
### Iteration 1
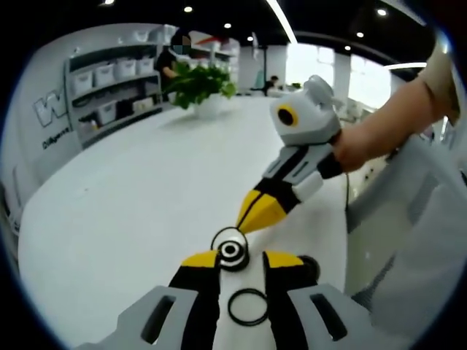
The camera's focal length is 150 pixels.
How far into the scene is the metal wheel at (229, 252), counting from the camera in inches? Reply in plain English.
The camera is 6.6 inches from the metal wheel at (229, 252).
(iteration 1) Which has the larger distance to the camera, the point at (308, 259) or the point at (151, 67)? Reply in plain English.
It would be the point at (151, 67).

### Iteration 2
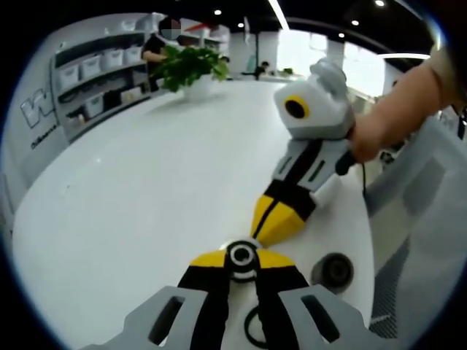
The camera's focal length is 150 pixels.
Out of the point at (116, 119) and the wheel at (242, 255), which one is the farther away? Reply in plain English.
I'd go with the point at (116, 119).
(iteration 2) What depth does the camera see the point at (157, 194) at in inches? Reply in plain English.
It's roughly 7.9 inches from the lens.

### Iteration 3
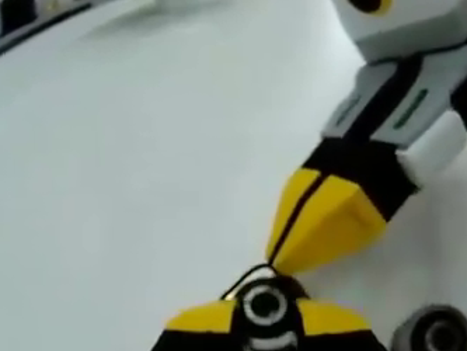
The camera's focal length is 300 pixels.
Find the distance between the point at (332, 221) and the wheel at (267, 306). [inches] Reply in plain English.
Straight line: 1.9 inches.
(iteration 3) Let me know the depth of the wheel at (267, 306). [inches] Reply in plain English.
4.7 inches.
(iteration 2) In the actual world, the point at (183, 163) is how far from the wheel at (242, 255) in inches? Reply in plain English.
Roughly 7.5 inches.
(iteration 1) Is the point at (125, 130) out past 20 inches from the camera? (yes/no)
yes
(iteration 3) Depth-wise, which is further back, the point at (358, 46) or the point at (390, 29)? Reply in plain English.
The farther one is the point at (358, 46).
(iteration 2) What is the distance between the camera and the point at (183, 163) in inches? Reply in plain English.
It's about 10.2 inches away.
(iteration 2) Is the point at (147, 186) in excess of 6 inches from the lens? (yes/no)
yes
